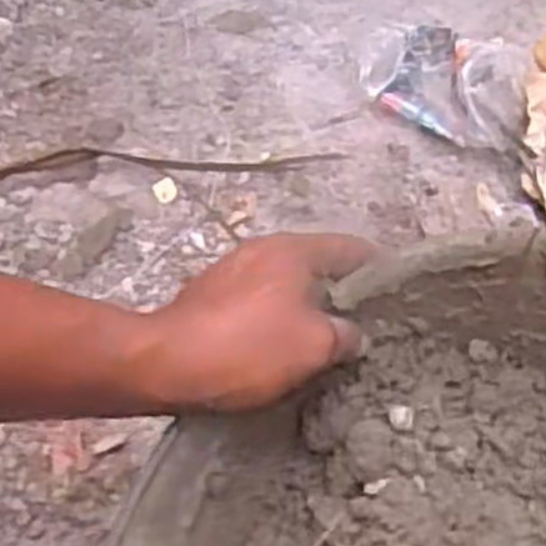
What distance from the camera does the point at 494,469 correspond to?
20.87 inches

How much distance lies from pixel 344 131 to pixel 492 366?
0.31m

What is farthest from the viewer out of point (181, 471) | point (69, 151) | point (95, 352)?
point (69, 151)

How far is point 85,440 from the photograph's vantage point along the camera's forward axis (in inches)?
27.96

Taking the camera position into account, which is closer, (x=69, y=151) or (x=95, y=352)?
(x=95, y=352)

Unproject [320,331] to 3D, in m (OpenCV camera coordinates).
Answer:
(0.023, 0.027, 0.483)

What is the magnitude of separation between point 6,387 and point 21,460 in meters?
0.28

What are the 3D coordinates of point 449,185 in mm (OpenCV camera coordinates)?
(141, -69, 786)

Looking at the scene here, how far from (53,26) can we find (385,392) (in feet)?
1.90

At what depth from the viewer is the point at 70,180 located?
822mm

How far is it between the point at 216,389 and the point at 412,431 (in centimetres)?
12.1

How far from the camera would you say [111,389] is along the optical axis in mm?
459

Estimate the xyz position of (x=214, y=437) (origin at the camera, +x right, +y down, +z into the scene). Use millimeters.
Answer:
(-27, 80, 518)

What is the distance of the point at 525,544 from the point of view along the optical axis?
0.52m

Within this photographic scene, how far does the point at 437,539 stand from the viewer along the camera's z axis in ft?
1.65

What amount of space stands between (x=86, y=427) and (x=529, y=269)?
340mm

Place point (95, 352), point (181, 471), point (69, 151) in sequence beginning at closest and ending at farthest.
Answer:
1. point (95, 352)
2. point (181, 471)
3. point (69, 151)

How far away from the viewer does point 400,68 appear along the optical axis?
827 mm

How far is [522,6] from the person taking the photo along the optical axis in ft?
2.87

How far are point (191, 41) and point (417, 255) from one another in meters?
0.47

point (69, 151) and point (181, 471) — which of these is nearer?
point (181, 471)

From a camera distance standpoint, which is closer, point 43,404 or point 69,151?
point 43,404

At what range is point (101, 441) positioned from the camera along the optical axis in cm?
71.0
